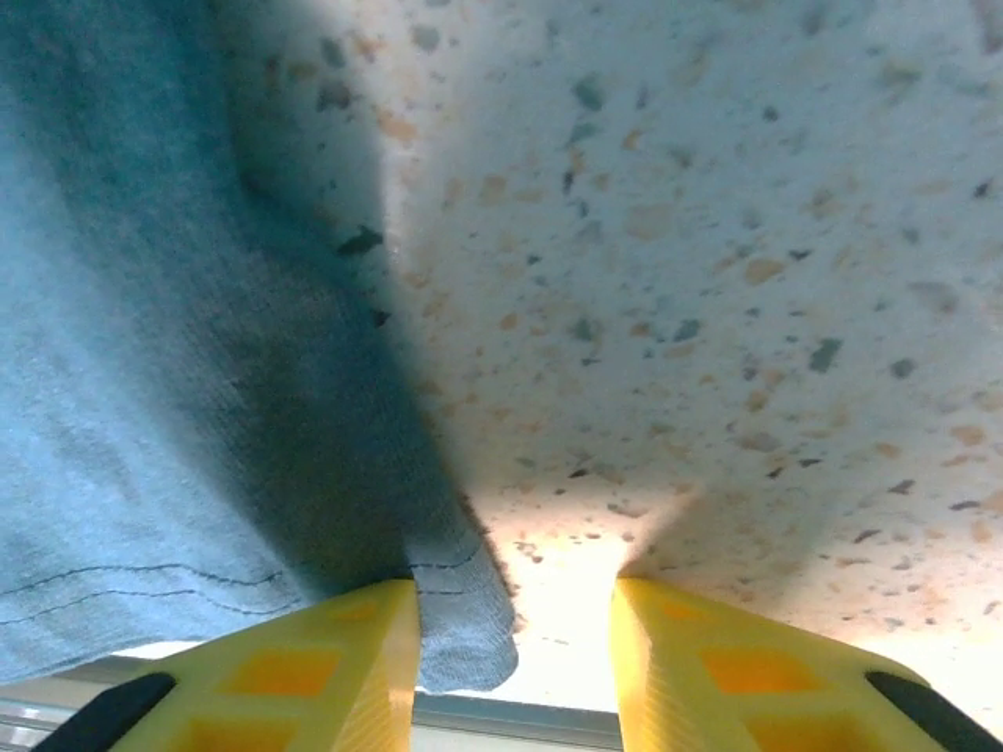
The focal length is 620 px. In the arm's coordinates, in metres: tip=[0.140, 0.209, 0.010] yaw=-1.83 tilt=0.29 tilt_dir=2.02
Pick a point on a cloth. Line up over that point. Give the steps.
Cloth: at (221, 466)
Spot straight below the gripper: (516, 597)
Error right in the image ≈ -0.035 m
Error up in the image ≈ 0.030 m
Image right, in the arm's axes = (cos(yaw), sin(yaw)) = (cos(-1.83), sin(-1.83)) = (-0.256, -0.967)
Image up, in the arm's axes = (-sin(yaw), cos(yaw)) = (0.967, -0.256)
Move = error right × image right + error up × image up = -0.035 × (-0.256, -0.967) + 0.030 × (0.967, -0.256) = (0.038, 0.026) m
Target = tip + move = (0.140, 0.209) + (0.038, 0.026) = (0.178, 0.235) m
Length of the move = √(0.038² + 0.026²) = 0.046 m
Lined up before moving (within 0.02 m)? 0.046 ≥ 0.02, so no
